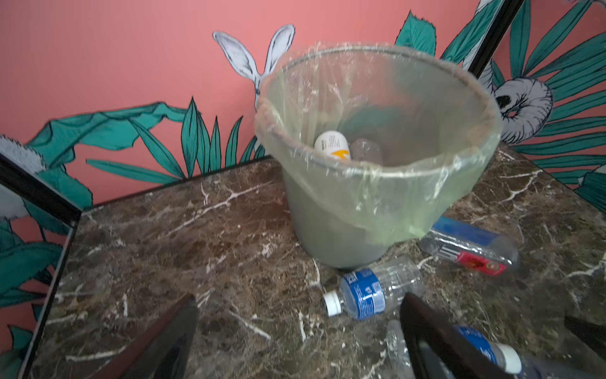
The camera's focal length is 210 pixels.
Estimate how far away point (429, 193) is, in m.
0.181
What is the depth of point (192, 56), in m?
0.417
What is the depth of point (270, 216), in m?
0.488
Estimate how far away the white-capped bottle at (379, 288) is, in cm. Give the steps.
Physical span ≈ 15.7 cm
Opposite edges: (326, 306), (420, 275)
Span in the image = √((420 - 326)² + (306 - 275)²) = 99 px
Distance = focal length · physical span / span in the image = 210 · 15.7 / 99 = 33.3 cm
